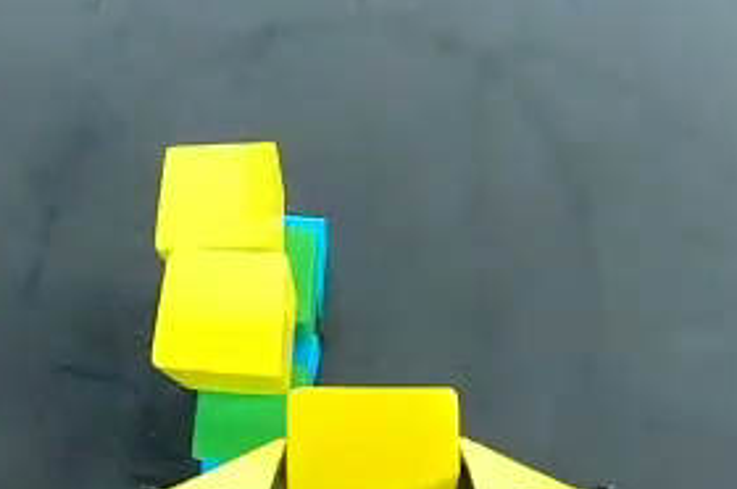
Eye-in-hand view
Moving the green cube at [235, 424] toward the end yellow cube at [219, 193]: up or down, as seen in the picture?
up

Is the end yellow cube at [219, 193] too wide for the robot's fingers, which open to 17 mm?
Yep

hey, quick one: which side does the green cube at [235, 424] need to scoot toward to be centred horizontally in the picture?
right

